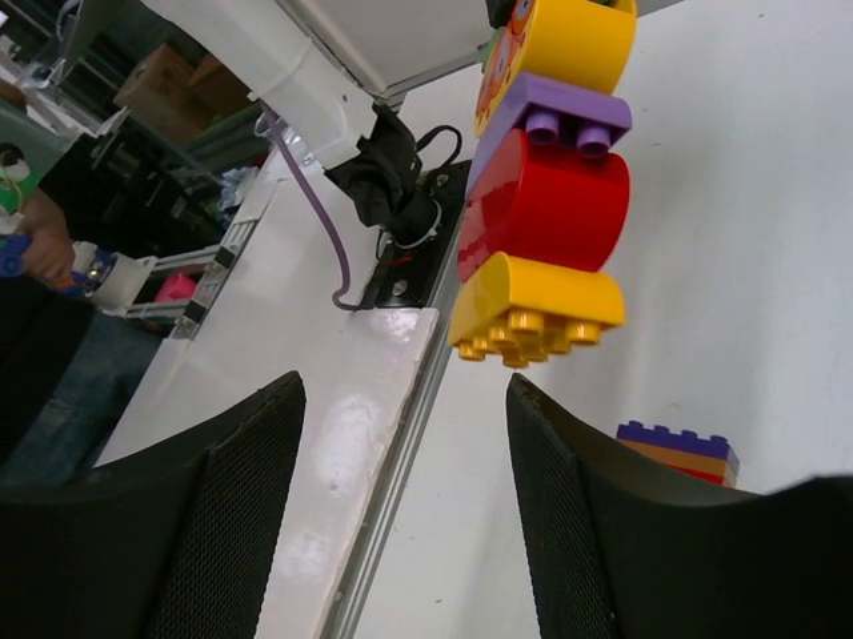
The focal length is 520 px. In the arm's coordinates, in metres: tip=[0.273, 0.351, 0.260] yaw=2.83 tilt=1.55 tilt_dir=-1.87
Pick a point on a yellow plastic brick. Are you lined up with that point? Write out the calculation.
Yellow plastic brick: at (523, 312)
Where the gripper would land if lowered straight down: (645, 564)
Error right in the picture ≈ 0.041 m (measured in the arm's xy plane; from this camera angle, the point appears left of the landing spot)
Error up in the picture ≈ 0.004 m
Picture right, in the arm's axes = (cos(yaw), sin(yaw)) = (cos(2.83), sin(2.83)) = (-0.952, 0.307)
Picture up, in the arm's axes = (-sin(yaw), cos(yaw)) = (-0.307, -0.952)
Move = error right · picture right + error up · picture up = 0.041 · (-0.952, 0.307) + 0.004 · (-0.307, -0.952) = (-0.040, 0.009) m
Target = tip + move = (0.273, 0.351) + (-0.040, 0.009) = (0.233, 0.360) m
Distance to move = √((-0.040)² + 0.009²) = 0.041 m
Lined up (within 0.02 m)? 0.041 ≥ 0.02, so no
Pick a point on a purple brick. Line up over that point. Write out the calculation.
Purple brick: at (688, 442)
Where the gripper would land if lowered straight down: (645, 564)
Error right in the picture ≈ 0.047 m
Error up in the picture ≈ 0.054 m
Picture right, in the arm's axes = (cos(yaw), sin(yaw)) = (cos(2.83), sin(2.83)) = (-0.952, 0.307)
Picture up, in the arm's axes = (-sin(yaw), cos(yaw)) = (-0.307, -0.952)
Move = error right · picture right + error up · picture up = 0.047 · (-0.952, 0.307) + 0.054 · (-0.307, -0.952) = (-0.061, -0.037) m
Target = tip + move = (0.273, 0.351) + (-0.061, -0.037) = (0.212, 0.314) m
Distance to move = √((-0.061)² + (-0.037)²) = 0.071 m
Lined up before the move (within 0.02 m)? 0.071 ≥ 0.02, so no
